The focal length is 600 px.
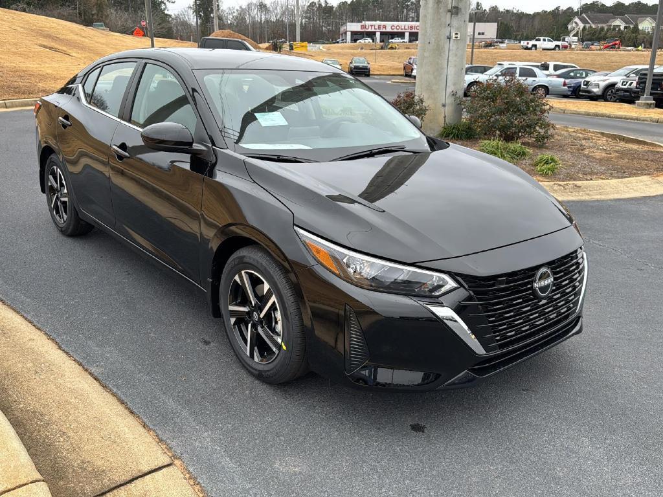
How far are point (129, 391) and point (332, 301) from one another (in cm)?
126

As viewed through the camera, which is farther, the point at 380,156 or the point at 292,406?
the point at 380,156

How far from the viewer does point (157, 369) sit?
3.42 metres

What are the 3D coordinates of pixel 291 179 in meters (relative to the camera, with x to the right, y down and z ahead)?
(-0.21, -0.36, 3.11)

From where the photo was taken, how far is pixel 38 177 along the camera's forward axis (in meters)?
8.01

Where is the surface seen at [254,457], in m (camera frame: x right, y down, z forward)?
(-0.35, 0.94, 2.70)

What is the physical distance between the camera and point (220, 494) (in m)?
2.46

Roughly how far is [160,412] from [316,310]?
0.97 metres

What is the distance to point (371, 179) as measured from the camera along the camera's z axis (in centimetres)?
333

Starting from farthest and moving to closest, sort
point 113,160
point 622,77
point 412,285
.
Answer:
point 622,77 > point 113,160 > point 412,285

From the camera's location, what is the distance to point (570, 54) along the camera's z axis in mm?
59031

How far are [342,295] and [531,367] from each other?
58.9 inches

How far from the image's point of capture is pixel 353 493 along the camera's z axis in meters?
2.50

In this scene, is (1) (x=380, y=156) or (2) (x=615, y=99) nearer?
(1) (x=380, y=156)

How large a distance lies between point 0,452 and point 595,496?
2.42m

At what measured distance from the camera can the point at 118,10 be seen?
7788cm

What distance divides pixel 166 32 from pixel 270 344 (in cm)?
8375

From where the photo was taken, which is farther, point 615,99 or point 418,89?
point 615,99

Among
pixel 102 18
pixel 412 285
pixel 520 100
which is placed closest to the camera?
pixel 412 285

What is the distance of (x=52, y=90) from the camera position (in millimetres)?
18766

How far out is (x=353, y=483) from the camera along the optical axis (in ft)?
8.39

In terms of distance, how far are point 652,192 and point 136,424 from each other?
756 cm

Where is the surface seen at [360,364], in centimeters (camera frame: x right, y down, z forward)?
(13, 53, 274)
